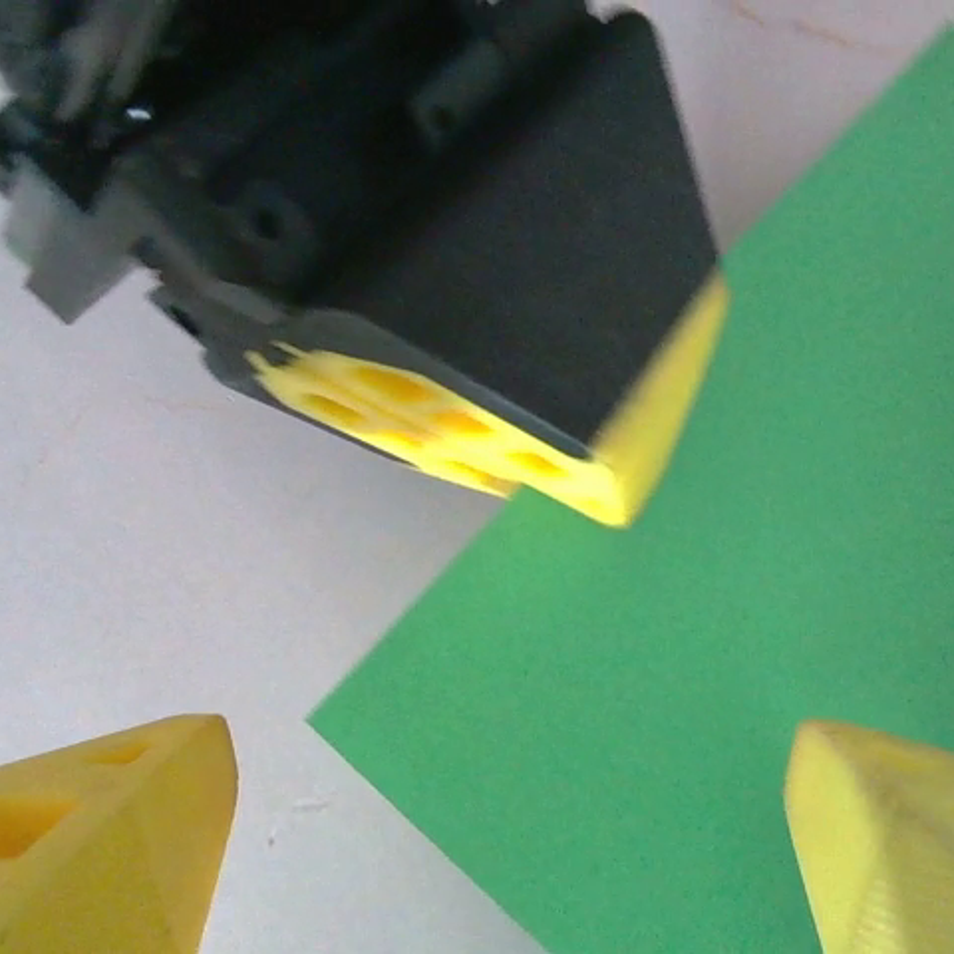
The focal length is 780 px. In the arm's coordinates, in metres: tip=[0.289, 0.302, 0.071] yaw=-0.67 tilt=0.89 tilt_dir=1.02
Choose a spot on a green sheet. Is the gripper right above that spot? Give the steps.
Green sheet: pixel (887, 537)
Going straight down, the gripper lands at: (553, 781)
Gap right in the image ≈ 0.067 m
Gap up in the image ≈ 0.046 m
Image right, in the arm's axes = (cos(yaw), sin(yaw)) = (cos(-0.67), sin(-0.67)) = (0.784, -0.621)
Image up, in the arm's axes = (-sin(yaw), cos(yaw)) = (0.621, 0.784)
Move = gap right × image right + gap up × image up = 0.067 × (0.784, -0.621) + 0.046 × (0.621, 0.784) = (0.081, -0.006) m
New position = tip + move = (0.289, 0.302) + (0.081, -0.006) = (0.370, 0.296) m
Distance to move = √(0.081² + (-0.006)²) = 0.081 m
Lined up (within 0.02 m)? 0.081 ≥ 0.02, so no
